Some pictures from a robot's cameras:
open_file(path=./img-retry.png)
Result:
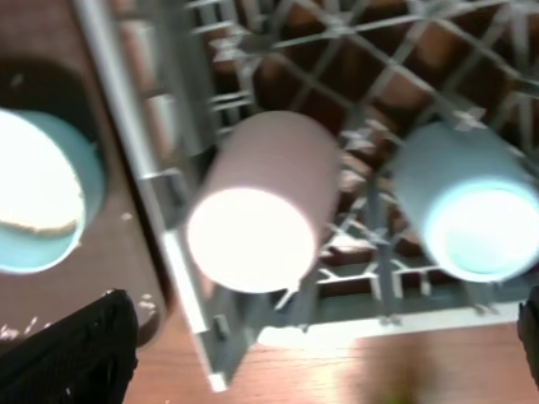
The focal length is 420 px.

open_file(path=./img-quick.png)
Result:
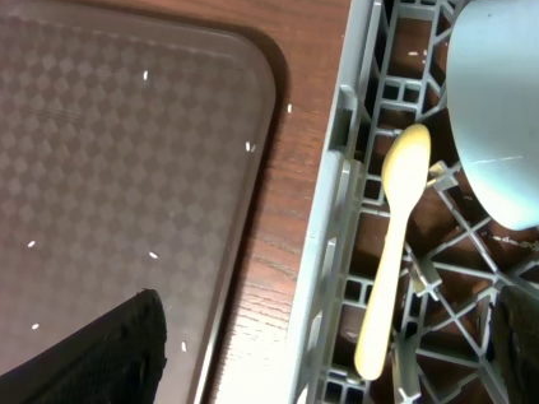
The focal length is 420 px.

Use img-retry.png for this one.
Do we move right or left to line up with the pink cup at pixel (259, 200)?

left

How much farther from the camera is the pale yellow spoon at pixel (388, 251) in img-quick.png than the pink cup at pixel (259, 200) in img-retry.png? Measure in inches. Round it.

3

